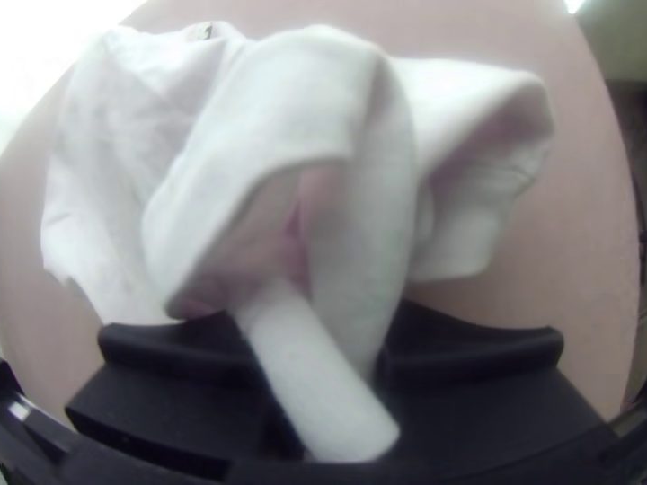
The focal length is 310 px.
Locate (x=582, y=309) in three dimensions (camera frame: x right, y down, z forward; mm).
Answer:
(127, 38, 110)

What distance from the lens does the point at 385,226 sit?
6.2cm

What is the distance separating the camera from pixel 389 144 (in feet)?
0.199

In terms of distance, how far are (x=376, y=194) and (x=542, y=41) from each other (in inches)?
5.61

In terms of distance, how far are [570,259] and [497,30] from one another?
0.395 feet

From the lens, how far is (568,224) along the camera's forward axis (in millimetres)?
111

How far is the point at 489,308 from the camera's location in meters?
0.126

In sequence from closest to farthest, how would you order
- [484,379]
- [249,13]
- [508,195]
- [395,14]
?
1. [484,379]
2. [508,195]
3. [395,14]
4. [249,13]

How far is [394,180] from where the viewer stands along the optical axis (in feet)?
0.201

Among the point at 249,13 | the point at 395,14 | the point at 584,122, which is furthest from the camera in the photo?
the point at 249,13

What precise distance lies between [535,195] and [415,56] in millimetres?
88

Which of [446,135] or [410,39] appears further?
[410,39]

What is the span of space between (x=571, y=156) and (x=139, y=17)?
33.5 cm

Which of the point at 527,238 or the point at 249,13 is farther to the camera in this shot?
the point at 249,13

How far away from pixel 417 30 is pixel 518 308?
0.146m

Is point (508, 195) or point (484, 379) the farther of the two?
point (508, 195)

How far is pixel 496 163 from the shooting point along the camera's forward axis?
7.9 cm

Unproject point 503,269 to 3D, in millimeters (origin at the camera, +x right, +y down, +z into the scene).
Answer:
(81, 14, 123)

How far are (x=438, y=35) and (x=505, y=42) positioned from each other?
0.117ft

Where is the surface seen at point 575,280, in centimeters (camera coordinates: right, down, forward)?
(12.0, 2.3, 11.1)

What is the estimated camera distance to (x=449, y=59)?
4.76 inches

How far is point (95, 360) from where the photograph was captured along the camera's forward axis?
0.225 meters

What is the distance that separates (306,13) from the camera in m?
0.140
